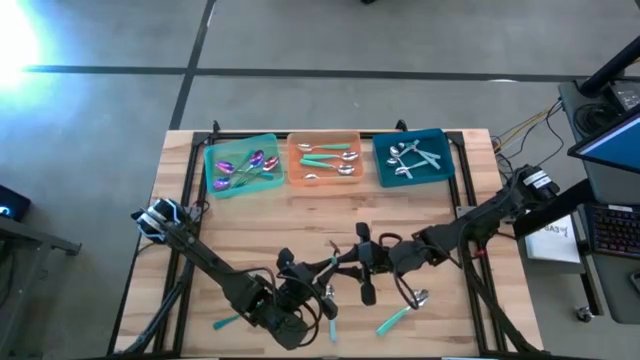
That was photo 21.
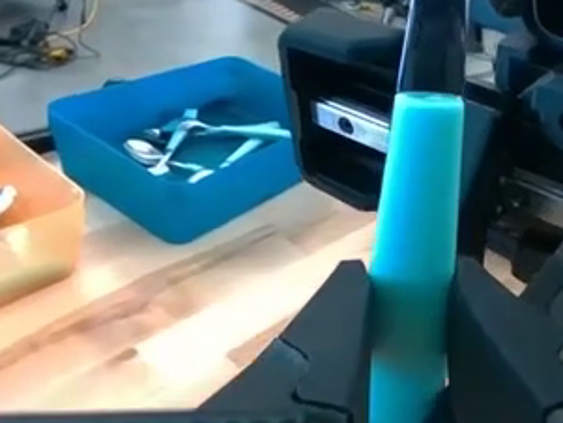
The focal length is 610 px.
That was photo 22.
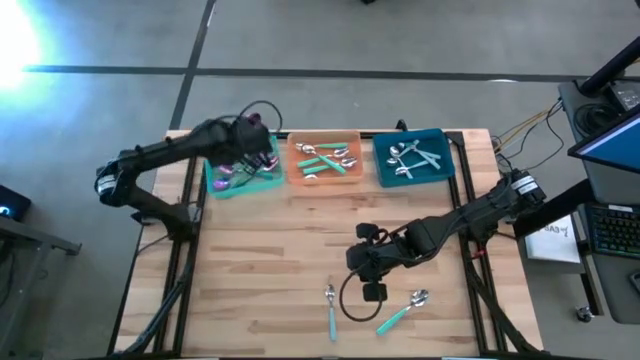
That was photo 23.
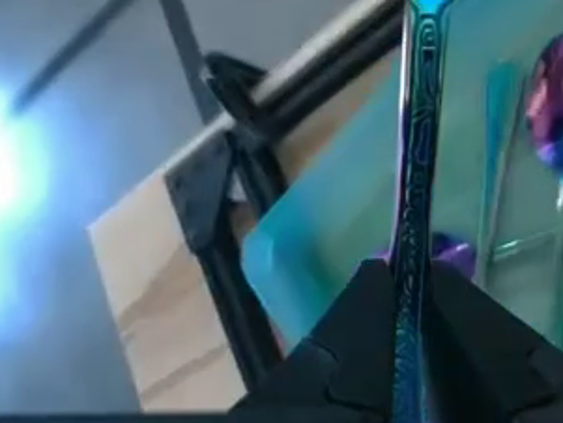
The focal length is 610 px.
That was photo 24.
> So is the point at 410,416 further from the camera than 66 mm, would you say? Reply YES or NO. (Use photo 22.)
YES
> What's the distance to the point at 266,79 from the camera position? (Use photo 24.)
399 mm
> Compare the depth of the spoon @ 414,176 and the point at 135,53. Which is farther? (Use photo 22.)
The point at 135,53
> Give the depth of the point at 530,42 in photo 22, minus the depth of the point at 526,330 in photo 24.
81 mm
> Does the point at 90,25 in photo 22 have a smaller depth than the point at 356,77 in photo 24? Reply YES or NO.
NO
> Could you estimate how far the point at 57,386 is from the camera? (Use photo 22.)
404 mm
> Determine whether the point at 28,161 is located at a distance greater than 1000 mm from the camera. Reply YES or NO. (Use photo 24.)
YES
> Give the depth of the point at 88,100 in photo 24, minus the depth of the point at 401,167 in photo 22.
1820 mm
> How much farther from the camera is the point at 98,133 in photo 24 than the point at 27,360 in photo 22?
1462 mm
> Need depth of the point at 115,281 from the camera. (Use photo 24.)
498 mm
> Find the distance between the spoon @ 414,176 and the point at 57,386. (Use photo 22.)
367 mm
